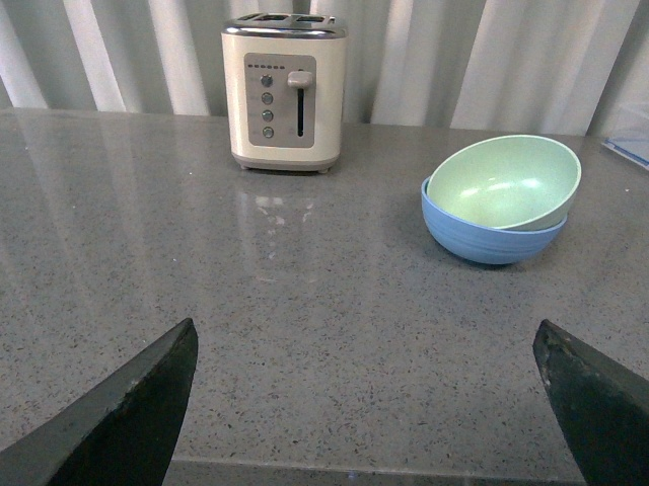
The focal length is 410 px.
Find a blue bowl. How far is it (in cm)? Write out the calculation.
Location: (479, 243)
Opposite edges: (423, 212), (546, 245)
Apparent size = sqrt((546 - 423)**2 + (245 - 212)**2) = 127 px
Actual size ~ 11.4 cm
Depth = focal length * actual size / apparent size = 410 * 11.4 / 127 = 36.8 cm
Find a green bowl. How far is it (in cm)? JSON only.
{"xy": [512, 181], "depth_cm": 42.8}
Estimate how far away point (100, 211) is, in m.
0.460
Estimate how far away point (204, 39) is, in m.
0.732
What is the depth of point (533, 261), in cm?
40.0
